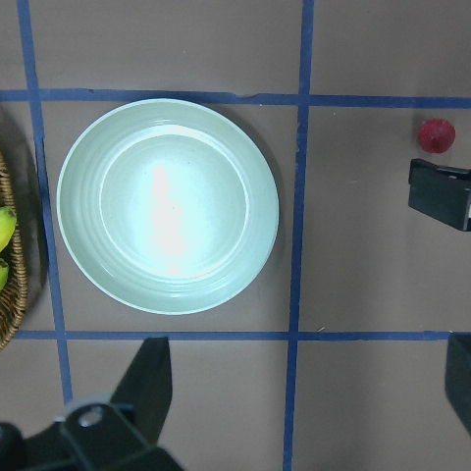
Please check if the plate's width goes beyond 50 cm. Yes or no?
No.
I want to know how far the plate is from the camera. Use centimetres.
It's roughly 44 cm from the lens.
